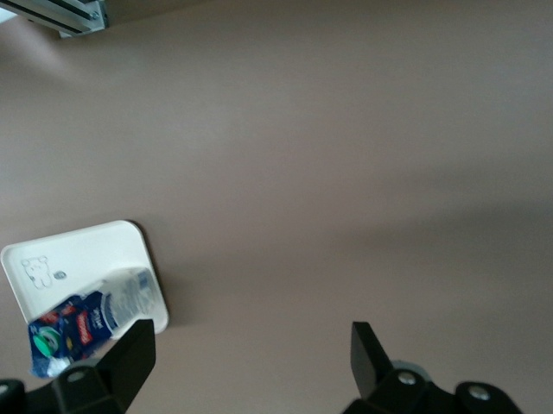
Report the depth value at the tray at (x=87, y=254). 61.9 centimeters
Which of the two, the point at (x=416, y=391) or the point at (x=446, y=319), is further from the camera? the point at (x=446, y=319)
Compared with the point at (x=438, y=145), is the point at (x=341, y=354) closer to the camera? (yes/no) no
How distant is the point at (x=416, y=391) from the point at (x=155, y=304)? 58.7 centimeters
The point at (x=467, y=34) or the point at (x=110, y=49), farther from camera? the point at (x=110, y=49)
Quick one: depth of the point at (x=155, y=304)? 60.7 centimeters
